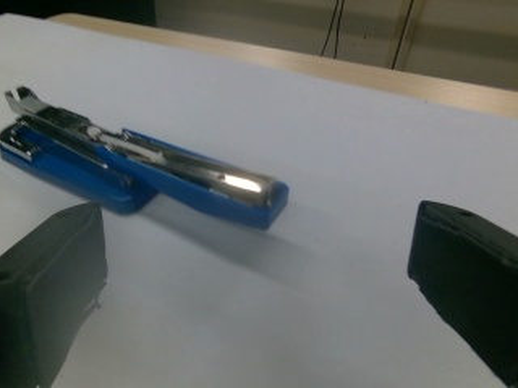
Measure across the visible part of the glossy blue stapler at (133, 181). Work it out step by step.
Actual span ≈ 4.6 cm
Endpoints: (122, 212), (149, 138)
Span in the image = √((149 − 122)² + (212 − 138)²) = 79 px
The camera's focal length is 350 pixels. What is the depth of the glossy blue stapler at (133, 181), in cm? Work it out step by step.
Distance = focal length × actual span ÷ span in the image = 350 × 4.6 ÷ 79 = 20.4 cm
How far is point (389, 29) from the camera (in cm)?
123.6
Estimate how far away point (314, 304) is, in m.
0.16
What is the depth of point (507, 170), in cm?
22.0
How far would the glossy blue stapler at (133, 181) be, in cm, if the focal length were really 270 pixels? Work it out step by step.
Distance = focal length × actual span ÷ span in the image = 270 × 4.6 ÷ 79 = 15.7 cm
